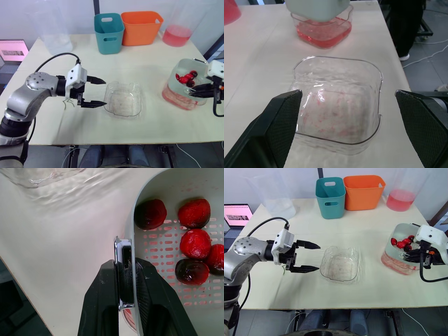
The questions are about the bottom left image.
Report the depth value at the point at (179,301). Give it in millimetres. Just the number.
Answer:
61
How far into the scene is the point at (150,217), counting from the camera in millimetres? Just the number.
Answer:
126
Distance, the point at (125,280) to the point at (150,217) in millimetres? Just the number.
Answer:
72
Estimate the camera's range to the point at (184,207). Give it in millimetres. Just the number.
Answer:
140
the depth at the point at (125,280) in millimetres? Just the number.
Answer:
80
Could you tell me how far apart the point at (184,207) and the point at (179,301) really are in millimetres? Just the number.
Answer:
113
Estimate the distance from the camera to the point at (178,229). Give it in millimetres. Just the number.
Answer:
153
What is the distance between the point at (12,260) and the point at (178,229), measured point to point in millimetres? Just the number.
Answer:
249
